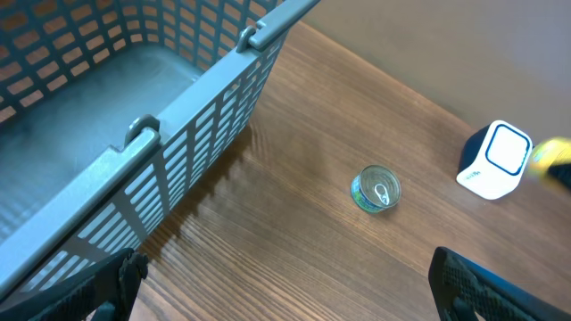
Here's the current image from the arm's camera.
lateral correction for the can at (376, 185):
right
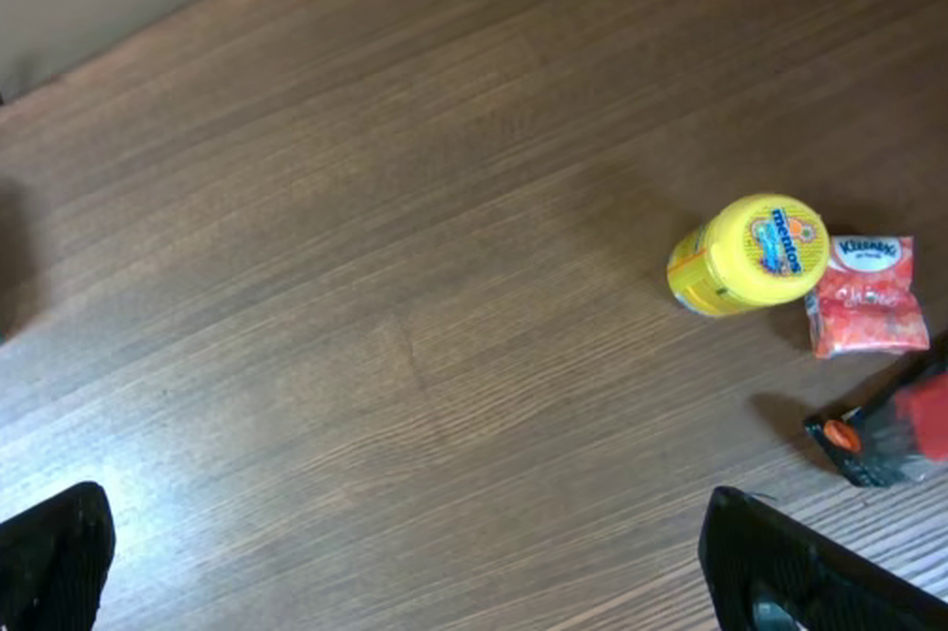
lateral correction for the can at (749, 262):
right
